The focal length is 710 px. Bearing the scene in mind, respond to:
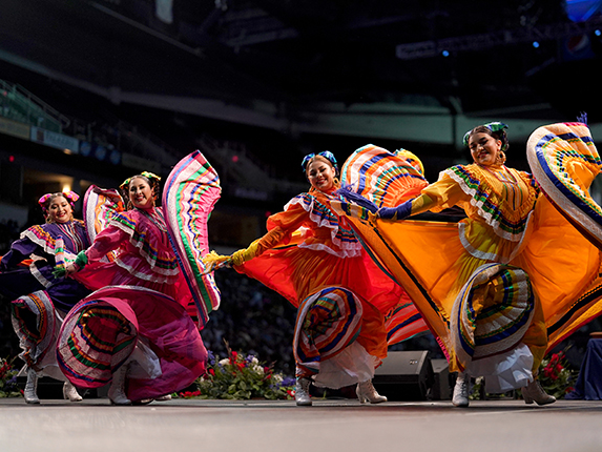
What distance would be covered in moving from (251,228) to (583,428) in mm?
20541

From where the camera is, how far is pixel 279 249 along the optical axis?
513cm

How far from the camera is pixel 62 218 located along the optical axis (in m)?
5.87

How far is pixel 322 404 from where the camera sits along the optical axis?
5.40m

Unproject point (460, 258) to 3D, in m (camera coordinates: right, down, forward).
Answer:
(0.96, 0.19, 4.27)

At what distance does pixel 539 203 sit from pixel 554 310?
66cm

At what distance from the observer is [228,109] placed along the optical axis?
21709mm

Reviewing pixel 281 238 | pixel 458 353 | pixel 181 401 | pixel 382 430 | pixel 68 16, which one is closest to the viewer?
pixel 382 430

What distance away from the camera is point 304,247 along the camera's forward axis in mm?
4965

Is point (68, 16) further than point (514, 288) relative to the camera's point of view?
Yes

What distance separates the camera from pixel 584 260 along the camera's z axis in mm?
4324

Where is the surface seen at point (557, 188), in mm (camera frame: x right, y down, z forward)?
(1434, -209, 3975)

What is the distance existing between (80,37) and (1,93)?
4007 mm

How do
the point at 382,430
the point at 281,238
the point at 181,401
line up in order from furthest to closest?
the point at 181,401 > the point at 281,238 > the point at 382,430

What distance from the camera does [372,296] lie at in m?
4.95

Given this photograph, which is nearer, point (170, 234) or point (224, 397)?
point (170, 234)

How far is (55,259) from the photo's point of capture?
18.6 feet

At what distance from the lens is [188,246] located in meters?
4.98

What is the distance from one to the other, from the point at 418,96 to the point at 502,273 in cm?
1919

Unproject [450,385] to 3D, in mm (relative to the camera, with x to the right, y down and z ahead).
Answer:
(1420, 1516, 6764)

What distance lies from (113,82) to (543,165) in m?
17.4

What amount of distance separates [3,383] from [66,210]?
2801mm

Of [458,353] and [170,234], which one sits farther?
[170,234]
